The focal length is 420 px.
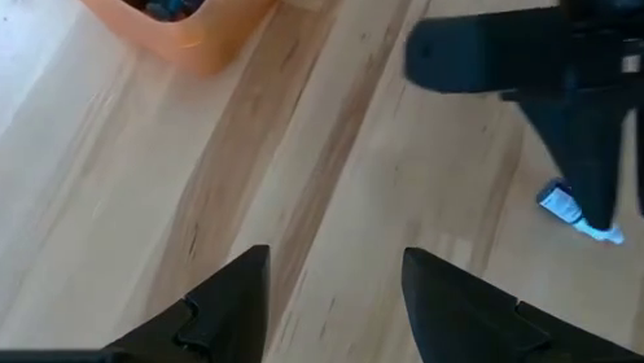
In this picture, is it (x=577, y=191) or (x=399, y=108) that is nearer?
(x=577, y=191)

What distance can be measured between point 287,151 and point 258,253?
0.580ft

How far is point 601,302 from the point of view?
0.793 feet

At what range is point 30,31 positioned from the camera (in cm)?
30.0

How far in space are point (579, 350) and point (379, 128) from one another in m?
0.223

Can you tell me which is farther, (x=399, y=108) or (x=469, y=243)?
(x=399, y=108)

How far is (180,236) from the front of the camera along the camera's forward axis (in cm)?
25.4

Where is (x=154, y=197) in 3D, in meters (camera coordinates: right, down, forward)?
(-0.106, 0.010, 0.261)

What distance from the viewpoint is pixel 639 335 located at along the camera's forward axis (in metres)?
0.236

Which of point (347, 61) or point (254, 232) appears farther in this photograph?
point (347, 61)

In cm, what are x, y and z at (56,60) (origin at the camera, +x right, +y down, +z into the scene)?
(-19.0, -8.7, 29.3)

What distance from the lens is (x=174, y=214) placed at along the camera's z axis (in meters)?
0.258

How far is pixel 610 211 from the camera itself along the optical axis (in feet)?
0.664

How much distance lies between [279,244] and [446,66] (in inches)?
5.45

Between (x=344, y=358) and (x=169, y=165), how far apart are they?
0.527 feet

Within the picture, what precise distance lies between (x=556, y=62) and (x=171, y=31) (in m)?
0.184

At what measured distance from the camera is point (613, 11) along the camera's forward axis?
0.171 meters

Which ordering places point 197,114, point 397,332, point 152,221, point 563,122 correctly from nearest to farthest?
point 563,122
point 397,332
point 152,221
point 197,114

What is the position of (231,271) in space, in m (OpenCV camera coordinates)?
(-0.019, 0.019, 0.085)

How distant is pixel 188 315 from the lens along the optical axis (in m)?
0.066

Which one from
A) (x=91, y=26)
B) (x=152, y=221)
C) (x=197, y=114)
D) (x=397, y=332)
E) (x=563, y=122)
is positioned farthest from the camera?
(x=91, y=26)

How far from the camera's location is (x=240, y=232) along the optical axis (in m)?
0.254

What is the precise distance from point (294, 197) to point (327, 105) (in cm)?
6.6
